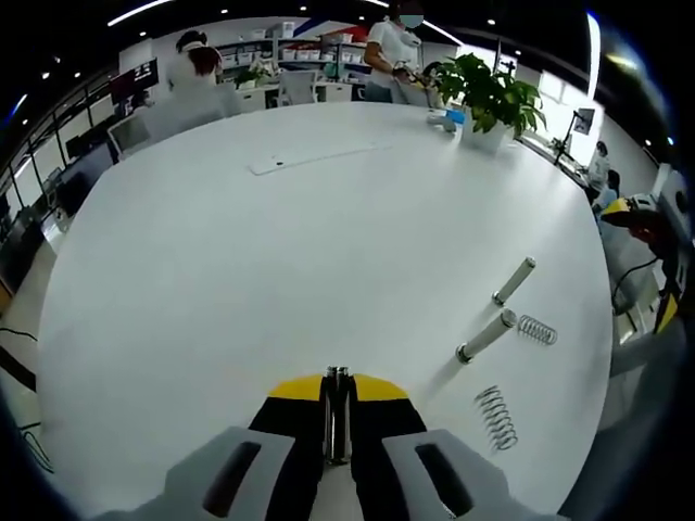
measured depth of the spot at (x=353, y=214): 25.3 centimetres.
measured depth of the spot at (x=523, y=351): 15.1 centimetres.
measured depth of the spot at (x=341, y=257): 20.9 centimetres.
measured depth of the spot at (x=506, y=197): 35.2 centimetres.
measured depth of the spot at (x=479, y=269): 21.2 centimetres.
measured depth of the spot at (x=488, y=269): 21.3 centimetres.
